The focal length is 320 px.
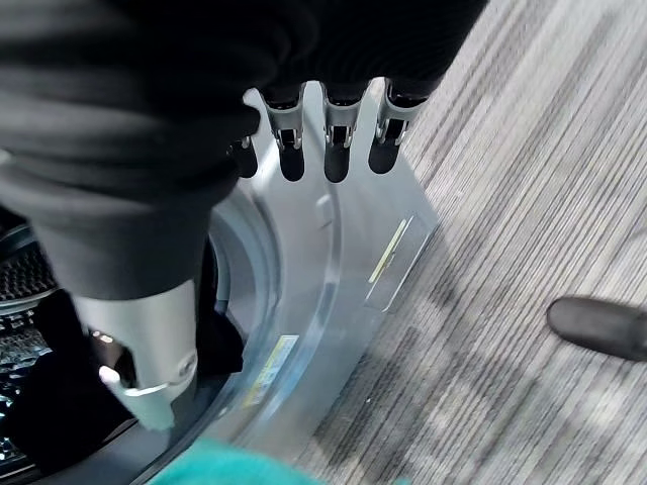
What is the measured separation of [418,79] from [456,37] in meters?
0.012

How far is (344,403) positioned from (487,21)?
662 millimetres

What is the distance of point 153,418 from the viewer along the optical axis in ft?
0.258

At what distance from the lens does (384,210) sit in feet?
1.142

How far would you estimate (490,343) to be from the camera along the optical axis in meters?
0.432

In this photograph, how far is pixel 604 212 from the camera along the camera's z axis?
15.72 inches

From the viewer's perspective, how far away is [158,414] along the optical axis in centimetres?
7.7

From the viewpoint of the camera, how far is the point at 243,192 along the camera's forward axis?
0.213 meters

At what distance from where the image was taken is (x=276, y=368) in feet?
1.003

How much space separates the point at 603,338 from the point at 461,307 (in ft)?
0.507

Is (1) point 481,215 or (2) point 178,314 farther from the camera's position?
(1) point 481,215

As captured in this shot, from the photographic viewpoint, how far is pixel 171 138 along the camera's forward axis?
0.149 ft

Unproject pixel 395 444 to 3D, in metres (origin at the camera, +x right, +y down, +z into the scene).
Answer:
(0.128, 0.271, 0.466)

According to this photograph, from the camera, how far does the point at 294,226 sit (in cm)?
25.4

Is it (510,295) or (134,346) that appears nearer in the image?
(134,346)

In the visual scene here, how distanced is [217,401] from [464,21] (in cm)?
28.9

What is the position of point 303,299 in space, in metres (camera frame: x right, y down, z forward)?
(-0.003, 0.039, 0.294)

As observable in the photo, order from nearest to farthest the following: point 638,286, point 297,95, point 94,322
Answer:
point 94,322 → point 297,95 → point 638,286

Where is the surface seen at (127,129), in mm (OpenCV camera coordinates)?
(-23, -17, 42)

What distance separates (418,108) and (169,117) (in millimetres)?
103

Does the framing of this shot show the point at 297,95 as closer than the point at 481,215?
Yes

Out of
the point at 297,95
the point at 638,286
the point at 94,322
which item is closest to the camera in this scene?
the point at 94,322

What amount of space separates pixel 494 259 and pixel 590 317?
0.124 metres
